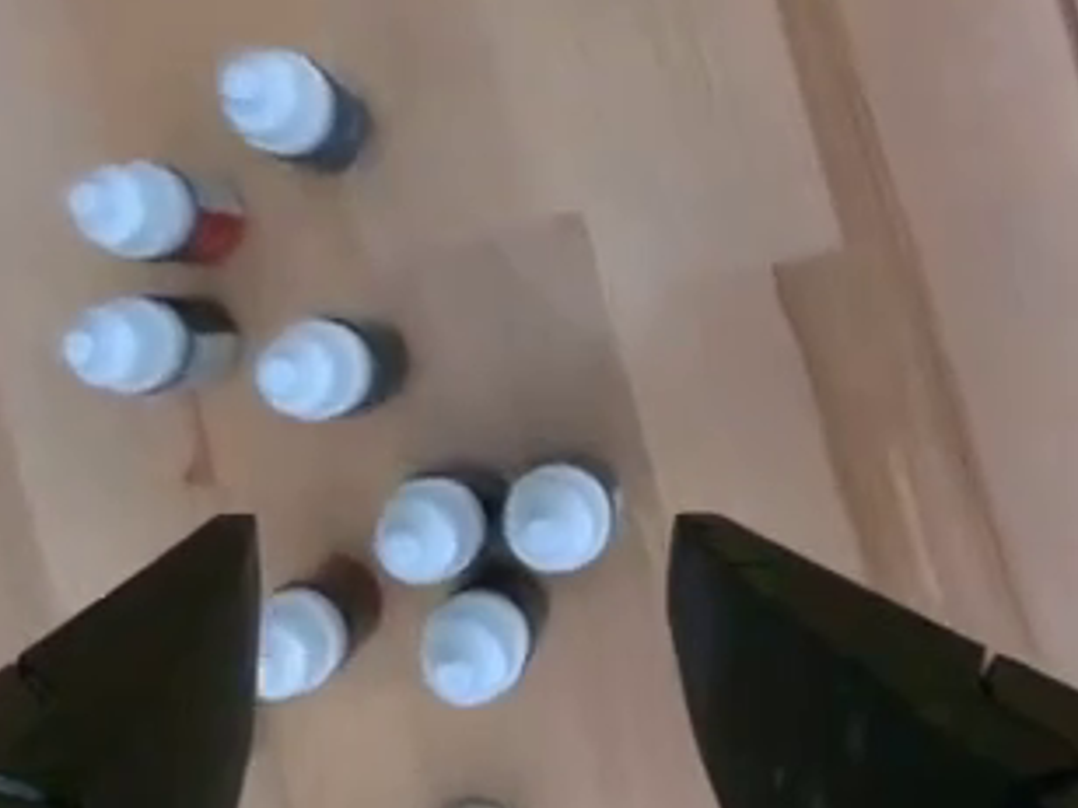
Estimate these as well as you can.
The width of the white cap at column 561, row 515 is two centimetres.
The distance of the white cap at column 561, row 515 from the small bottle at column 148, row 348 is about eight centimetres.
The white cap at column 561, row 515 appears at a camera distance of eighteen centimetres.
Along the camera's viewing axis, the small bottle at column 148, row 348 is twenty centimetres out.
